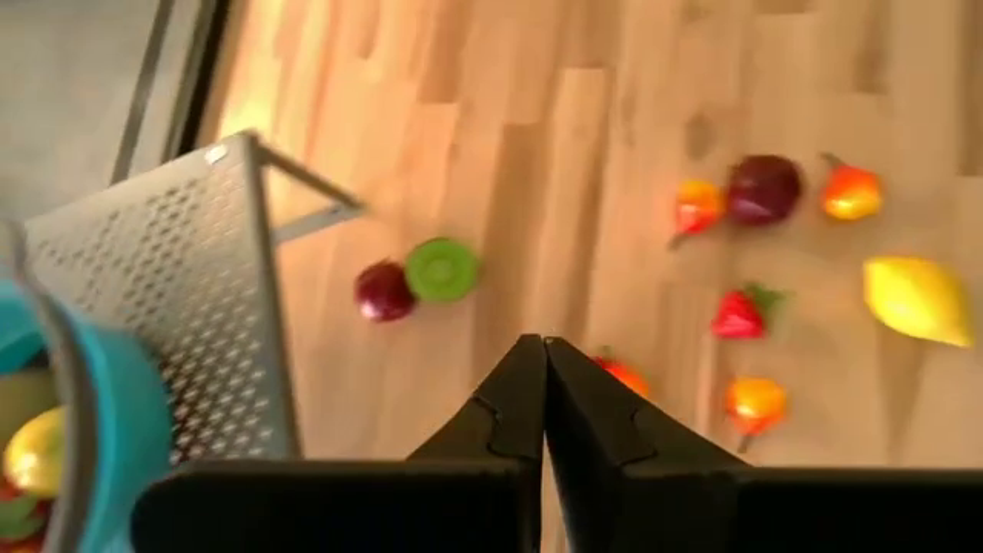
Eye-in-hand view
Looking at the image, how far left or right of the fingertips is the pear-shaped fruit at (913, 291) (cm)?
22.8 centimetres to the right.
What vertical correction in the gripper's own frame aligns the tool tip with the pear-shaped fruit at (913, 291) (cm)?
Move 4.6 centimetres down.
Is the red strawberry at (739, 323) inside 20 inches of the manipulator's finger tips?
Yes
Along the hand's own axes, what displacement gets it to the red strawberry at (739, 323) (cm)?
Move 14.2 centimetres to the right, 7.6 centimetres down and 18.6 centimetres forward.
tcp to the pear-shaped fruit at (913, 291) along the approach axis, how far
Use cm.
16.6 centimetres in the pointing direction.
